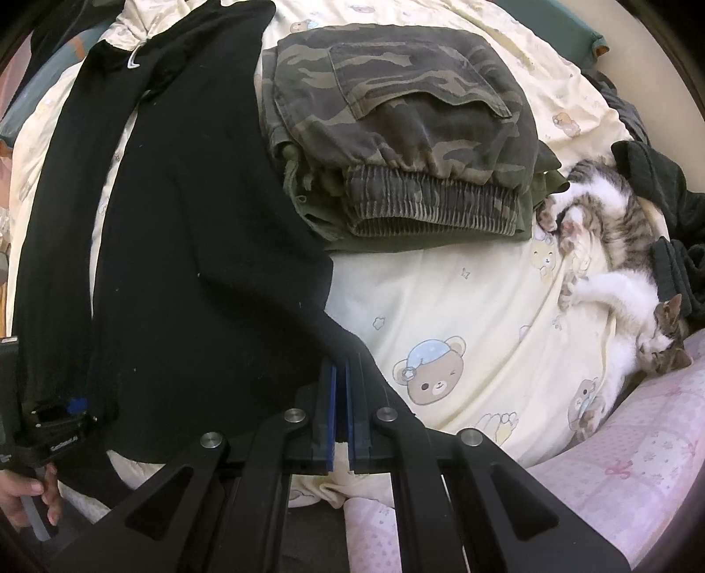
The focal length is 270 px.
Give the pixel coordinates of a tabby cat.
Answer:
(616, 264)

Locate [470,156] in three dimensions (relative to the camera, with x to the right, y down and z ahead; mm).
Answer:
(93, -99, 161)

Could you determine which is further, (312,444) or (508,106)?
(508,106)

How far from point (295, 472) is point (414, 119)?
7.89 inches

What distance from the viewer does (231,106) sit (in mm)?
181

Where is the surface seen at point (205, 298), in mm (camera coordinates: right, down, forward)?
(-88, 3, 159)

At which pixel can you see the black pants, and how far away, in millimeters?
(189, 247), 164 millimeters

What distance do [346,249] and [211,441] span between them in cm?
16.5

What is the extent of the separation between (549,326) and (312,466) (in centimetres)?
25.5

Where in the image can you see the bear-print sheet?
[462, 317]

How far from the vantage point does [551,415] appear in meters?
0.189

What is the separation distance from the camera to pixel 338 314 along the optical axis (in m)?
0.194

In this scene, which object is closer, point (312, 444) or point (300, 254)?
point (312, 444)

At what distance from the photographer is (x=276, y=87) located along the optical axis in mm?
182

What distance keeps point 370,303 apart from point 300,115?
152 mm

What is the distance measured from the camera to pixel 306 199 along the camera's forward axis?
0.609ft

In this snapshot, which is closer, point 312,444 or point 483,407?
point 312,444

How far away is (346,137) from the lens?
0.521 feet

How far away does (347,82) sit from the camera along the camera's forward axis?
17.7 centimetres

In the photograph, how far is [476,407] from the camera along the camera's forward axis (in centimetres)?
18.3
